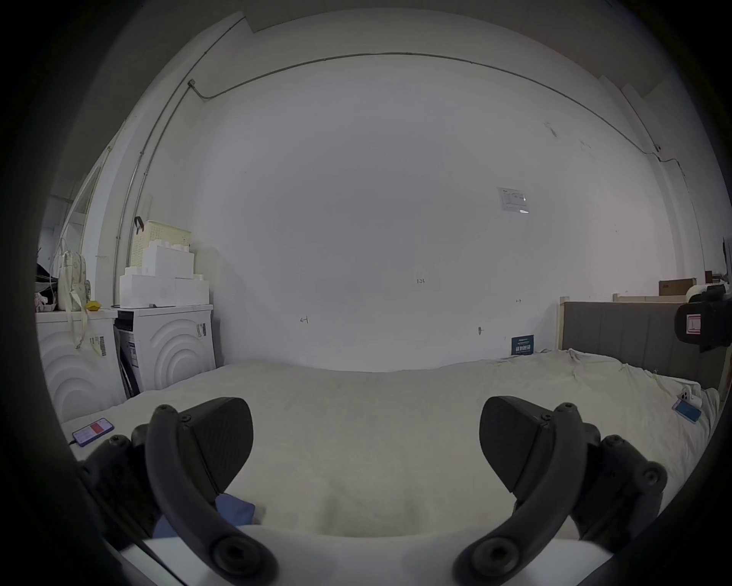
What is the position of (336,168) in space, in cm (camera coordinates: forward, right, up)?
(118.0, -18.7, 77.3)

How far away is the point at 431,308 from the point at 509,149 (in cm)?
129.3

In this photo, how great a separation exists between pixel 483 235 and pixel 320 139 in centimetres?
121.5

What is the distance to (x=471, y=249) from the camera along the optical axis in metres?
1.11

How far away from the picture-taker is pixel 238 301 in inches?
47.81

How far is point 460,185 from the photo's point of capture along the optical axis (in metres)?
1.12

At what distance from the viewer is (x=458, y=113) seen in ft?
3.69

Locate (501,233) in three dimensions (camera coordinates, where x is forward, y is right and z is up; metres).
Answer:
(1.101, 0.802, 0.359)

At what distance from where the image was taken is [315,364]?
1162mm

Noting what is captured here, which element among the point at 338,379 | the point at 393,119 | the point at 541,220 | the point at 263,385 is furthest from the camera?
the point at 393,119

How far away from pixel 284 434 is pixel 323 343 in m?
0.69

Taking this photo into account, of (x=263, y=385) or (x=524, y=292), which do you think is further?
(x=524, y=292)

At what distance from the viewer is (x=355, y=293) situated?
1.16 metres

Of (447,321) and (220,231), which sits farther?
(220,231)

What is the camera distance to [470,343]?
1102 mm

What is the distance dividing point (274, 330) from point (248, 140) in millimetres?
1465

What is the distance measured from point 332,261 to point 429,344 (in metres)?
0.70

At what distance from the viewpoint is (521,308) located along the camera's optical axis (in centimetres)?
108.3

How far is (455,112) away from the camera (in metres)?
1.13

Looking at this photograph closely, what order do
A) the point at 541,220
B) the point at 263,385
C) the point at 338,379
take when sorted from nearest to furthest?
the point at 263,385
the point at 338,379
the point at 541,220

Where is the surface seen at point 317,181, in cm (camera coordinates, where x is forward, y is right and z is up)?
(118.7, -29.9, 68.9)

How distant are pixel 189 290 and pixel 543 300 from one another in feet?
7.02
